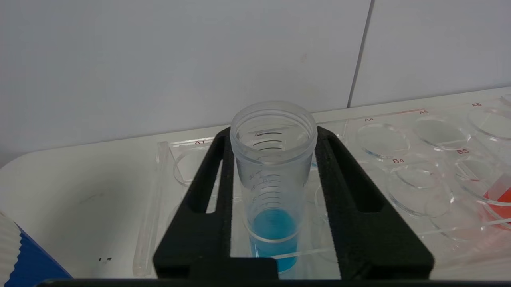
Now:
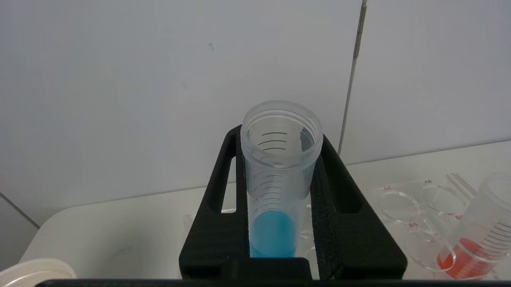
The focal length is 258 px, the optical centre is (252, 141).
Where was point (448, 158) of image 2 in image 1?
[478, 101]
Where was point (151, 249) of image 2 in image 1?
[126, 197]
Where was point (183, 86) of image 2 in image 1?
out of view
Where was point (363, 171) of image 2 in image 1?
[378, 113]
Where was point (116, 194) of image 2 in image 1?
[86, 137]
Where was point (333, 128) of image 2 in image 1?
[348, 54]
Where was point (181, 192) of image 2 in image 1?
[164, 135]
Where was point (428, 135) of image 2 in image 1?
[458, 71]
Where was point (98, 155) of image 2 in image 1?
[55, 82]
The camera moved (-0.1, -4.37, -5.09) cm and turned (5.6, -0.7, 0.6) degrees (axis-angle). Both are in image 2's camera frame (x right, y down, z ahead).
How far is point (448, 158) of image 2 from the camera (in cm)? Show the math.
Match in image 1: (478, 101)
Lens distortion: small
Without the rotation = (478, 101) rotated by (-5.6, 0.7, -0.6) degrees = (481, 124)
Shift in y = 124 - 158 = -34 px
Pixels from centre = 124 - 141 = -17 px
Depth = (focal length * move down - pixels from centre * move ahead) / shift = (258 * (-4.37) - (-17) * (-5.09)) / (-34) = (-1127.46 - 86.53) / (-34) = -1213.99 / (-34) = 35.7 cm
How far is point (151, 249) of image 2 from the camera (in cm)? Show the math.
Match in image 1: (126, 197)
Lens distortion: small
Without the rotation = (126, 197) rotated by (-5.6, 0.7, -0.6) degrees = (127, 225)
Shift in x = 127 - 151 = -24 px
Pixels from centre = 127 - 252 = -125 px
Depth = (focal length * move right - pixels from centre * move ahead) / shift = (258 * (-0.1) - (-125) * (-5.09)) / (-24) = (-25.8 - 636.25) / (-24) = -662.05 / (-24) = 27.6 cm
